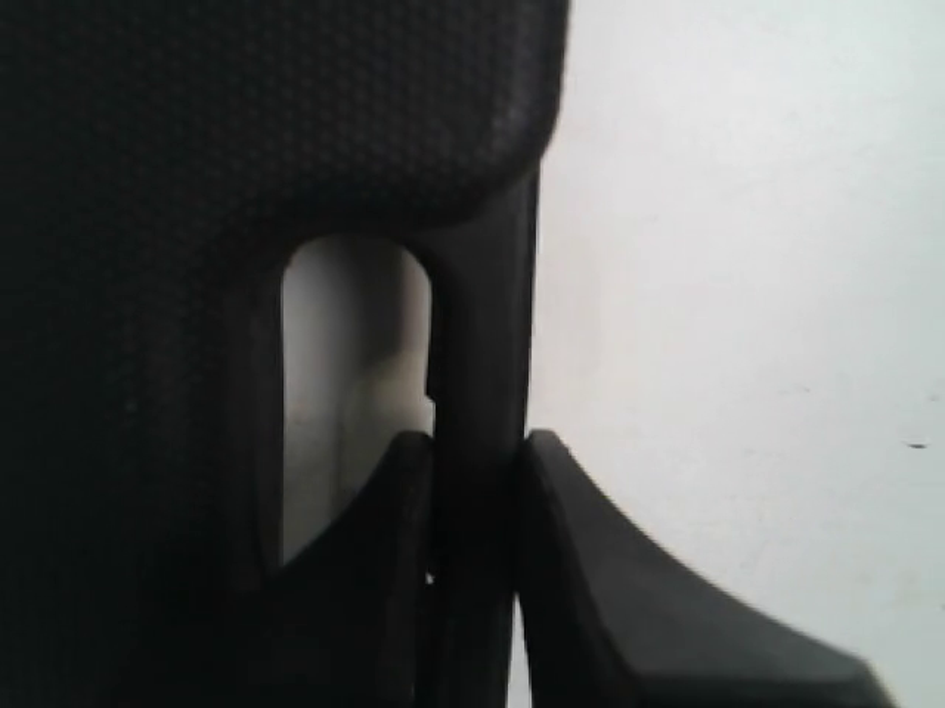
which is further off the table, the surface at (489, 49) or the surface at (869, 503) the surface at (489, 49)
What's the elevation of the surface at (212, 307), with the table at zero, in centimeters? around 5.0 cm
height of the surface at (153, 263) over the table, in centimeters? around 5.2 cm
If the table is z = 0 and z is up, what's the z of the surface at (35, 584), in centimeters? around 5.2 cm
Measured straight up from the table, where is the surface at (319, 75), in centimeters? around 5.4 cm
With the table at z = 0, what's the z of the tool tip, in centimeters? around 2.4 cm
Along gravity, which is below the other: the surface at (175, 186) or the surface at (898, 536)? the surface at (898, 536)
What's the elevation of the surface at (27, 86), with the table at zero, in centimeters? around 5.3 cm
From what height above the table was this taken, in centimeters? around 13.3 cm
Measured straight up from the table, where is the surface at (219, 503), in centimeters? around 5.0 cm
